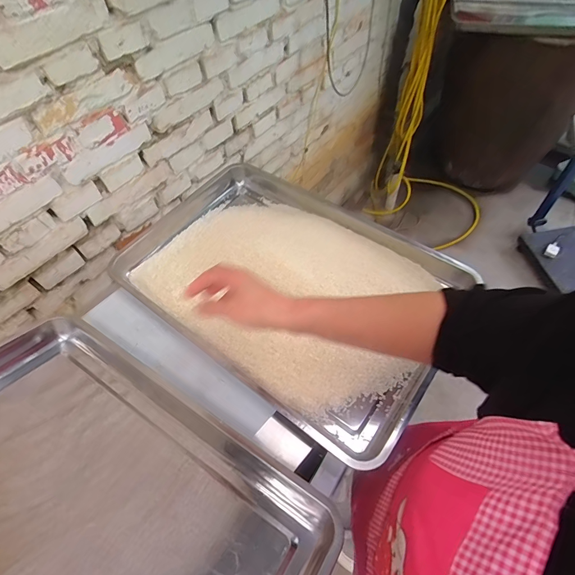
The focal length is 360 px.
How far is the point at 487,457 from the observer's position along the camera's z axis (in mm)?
256

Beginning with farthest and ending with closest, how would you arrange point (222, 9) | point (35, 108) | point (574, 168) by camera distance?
point (574, 168) → point (222, 9) → point (35, 108)

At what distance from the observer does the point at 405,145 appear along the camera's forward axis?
6.204ft

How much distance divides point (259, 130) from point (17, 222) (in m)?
0.77

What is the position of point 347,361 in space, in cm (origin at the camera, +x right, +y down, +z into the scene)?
(9.6, 12.0, 57.9)

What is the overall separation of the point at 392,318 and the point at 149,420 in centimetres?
40.2

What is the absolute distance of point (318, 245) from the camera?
2.259ft

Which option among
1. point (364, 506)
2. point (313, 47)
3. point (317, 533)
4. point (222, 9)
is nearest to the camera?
point (317, 533)

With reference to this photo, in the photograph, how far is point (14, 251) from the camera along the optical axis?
81.2cm

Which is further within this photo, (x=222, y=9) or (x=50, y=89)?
(x=222, y=9)

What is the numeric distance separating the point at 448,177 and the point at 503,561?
2.53 meters

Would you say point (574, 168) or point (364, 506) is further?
point (574, 168)

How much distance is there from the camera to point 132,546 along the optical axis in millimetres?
441

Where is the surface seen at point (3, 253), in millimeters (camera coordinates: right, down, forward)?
(-631, -75, 797)

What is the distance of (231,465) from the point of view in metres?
0.52

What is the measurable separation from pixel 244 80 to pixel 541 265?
172.0cm

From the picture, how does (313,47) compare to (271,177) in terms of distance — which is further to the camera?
(313,47)

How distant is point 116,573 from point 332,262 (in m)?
0.53

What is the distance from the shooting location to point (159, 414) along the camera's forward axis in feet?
1.84

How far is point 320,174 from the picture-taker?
1.77m

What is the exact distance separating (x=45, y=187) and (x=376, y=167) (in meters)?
1.64

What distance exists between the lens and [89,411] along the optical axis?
55.3 cm

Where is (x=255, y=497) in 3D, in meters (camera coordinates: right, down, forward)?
(-0.044, 0.289, 0.494)
